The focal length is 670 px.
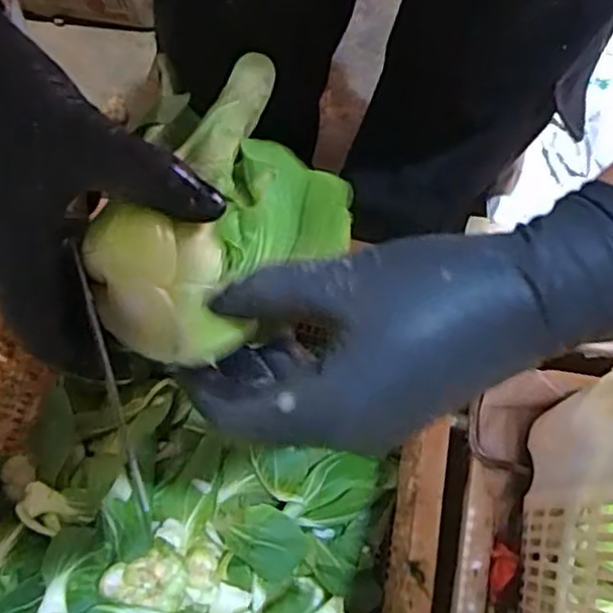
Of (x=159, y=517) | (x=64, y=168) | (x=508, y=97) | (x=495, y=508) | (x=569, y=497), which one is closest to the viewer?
(x=64, y=168)

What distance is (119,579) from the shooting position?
0.68 metres

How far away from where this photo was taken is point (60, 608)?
25.91 inches

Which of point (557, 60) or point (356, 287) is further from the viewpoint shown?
point (557, 60)

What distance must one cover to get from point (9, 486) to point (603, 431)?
0.61 meters

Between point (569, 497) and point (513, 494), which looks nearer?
point (569, 497)

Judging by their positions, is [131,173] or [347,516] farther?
[347,516]

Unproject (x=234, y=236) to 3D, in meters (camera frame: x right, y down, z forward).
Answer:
(-0.028, -0.028, 0.264)

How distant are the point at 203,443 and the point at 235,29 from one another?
0.44 m

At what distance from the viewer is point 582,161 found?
0.73 meters

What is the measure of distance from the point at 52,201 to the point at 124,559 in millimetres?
564

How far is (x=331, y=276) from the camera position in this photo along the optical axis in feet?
0.71

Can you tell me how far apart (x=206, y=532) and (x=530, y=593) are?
0.33 meters

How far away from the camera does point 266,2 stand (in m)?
0.48

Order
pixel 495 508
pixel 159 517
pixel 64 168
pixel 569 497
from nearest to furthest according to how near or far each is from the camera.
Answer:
pixel 64 168, pixel 569 497, pixel 495 508, pixel 159 517

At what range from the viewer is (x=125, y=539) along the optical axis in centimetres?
70.9

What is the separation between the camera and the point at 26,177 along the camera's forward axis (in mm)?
218

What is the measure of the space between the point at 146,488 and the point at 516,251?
0.61 metres

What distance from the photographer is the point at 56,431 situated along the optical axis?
72.9 cm

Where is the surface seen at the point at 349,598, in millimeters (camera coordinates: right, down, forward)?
(45, 310, 714)

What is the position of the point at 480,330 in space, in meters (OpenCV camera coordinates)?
(0.054, 0.007, 0.209)

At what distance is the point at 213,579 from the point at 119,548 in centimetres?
10.4

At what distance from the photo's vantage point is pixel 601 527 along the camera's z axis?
16.38 inches
